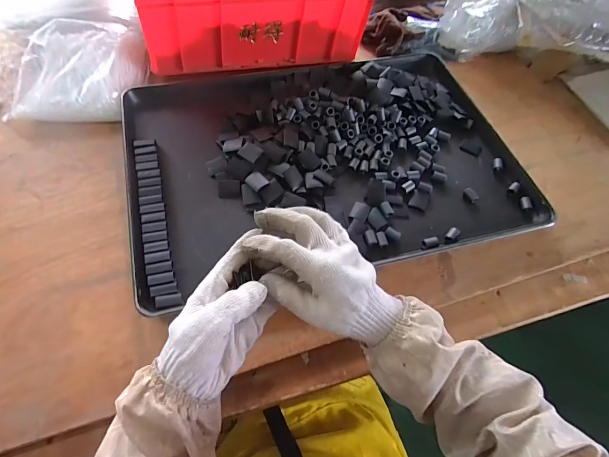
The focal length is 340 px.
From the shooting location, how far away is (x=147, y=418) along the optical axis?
257 millimetres

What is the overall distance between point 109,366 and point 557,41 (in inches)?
35.34

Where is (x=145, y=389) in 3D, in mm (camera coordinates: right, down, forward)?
(-129, 129, 264)

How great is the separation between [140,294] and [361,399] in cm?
34.8

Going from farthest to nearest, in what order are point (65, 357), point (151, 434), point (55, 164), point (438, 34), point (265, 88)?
point (438, 34) > point (265, 88) > point (55, 164) > point (65, 357) > point (151, 434)

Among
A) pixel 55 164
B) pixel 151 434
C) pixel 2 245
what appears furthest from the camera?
pixel 55 164

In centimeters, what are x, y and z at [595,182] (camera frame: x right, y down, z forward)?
(48.0, -7.7, 61.8)

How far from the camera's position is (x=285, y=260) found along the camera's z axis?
310mm

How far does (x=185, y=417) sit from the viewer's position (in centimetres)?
27.0

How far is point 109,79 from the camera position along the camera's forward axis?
0.542 m

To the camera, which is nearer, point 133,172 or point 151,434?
point 151,434

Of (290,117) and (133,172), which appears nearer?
(133,172)

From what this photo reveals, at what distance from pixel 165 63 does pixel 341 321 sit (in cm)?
53.5

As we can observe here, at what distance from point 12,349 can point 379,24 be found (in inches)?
31.85

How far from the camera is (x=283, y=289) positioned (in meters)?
0.318

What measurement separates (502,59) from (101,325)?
0.896 meters

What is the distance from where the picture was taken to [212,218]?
1.537 ft

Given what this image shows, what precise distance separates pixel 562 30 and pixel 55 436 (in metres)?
0.990

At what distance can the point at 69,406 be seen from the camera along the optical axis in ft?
1.118

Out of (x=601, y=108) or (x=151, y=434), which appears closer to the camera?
(x=151, y=434)

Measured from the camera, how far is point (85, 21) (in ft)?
1.864

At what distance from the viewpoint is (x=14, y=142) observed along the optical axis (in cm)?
49.9

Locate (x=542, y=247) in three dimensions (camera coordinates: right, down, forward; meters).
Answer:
(0.345, 0.028, 0.537)
